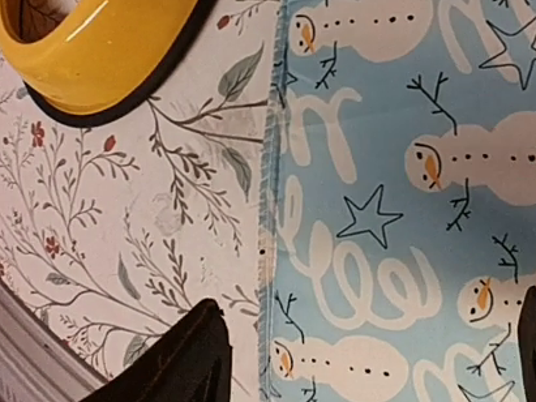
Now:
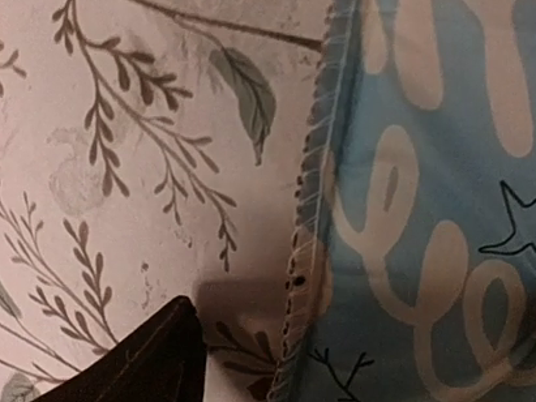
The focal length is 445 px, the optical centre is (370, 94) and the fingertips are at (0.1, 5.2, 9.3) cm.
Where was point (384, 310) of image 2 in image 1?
[297, 269]
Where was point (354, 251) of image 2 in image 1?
[282, 237]
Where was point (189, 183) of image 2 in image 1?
[219, 214]
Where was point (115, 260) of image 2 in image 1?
[188, 257]
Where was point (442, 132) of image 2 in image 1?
[312, 176]
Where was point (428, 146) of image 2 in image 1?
[306, 183]
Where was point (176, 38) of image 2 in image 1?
[206, 145]
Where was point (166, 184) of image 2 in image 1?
[209, 215]
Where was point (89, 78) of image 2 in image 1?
[170, 168]
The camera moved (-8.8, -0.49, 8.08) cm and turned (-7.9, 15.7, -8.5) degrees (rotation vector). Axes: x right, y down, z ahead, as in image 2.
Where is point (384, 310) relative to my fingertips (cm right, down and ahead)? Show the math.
Match in image 1: (297, 269)
Lens distortion: large, but it mostly cancels out here
Corrected for the turn = (297, 269) rotated by (7.9, -15.7, 8.5) degrees = (146, 192)
Parallax in x = 146 - 384 = -238 px
Pixels from centre = 146 - 370 = -224 px
Depth = (focal length * move right - pixels from centre * move ahead) / parallax = (445 * (-8.8) - (-224) * 8.08) / (-238) = (-3916 - (-1809.92)) / (-238) = -2106.08 / (-238) = 8.8 cm
Right of the camera ≈ 0.3 cm
Down from the camera ≈ 4.7 cm
Offset = (right, down, depth) - fingertips = (0.3, 4.7, 8.8) - (0.1, 5.2, 9.3) = (0.2, -0.5, -0.5) cm
Would closing now pinch that exact spot? yes
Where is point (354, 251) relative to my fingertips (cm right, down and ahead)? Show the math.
Match in image 1: (282, 237)
Lens distortion: small
Corrected for the turn = (282, 237) rotated by (7.9, -15.7, 8.5) degrees = (132, 158)
Parallax in x = 132 - 354 = -222 px
Pixels from centre = 132 - 370 = -238 px
Depth = (focal length * move right - pixels from centre * move ahead) / parallax = (445 * (-8.8) - (-238) * 8.08) / (-222) = (-3916 - (-1923.04)) / (-222) = -1992.96 / (-222) = 9.0 cm
Right of the camera = (x - centre x) * depth / focal length = (354 - 370) * 9.0 / 445 = -0.3 cm
Down from the camera = (y - centre y) * depth / focal length = (251 - 94) * 9.0 / 445 = 3.2 cm
Offset = (right, down, depth) - fingertips = (-0.3, 3.2, 9.0) - (0.1, 5.2, 9.3) = (-0.4, -2.0, -0.3) cm
Would closing now pinch that exact spot? no
